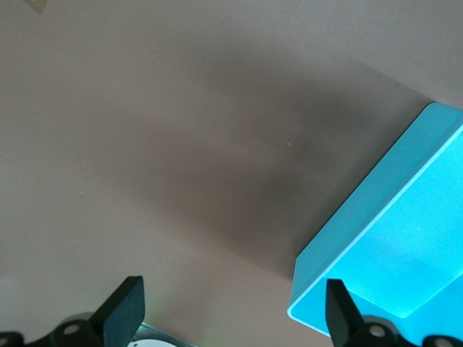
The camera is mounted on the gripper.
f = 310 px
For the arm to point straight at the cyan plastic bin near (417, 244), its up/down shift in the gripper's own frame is 3.1in down.
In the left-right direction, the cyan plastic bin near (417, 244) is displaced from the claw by 9.8in to the right.
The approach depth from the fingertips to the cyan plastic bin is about 11.0in.
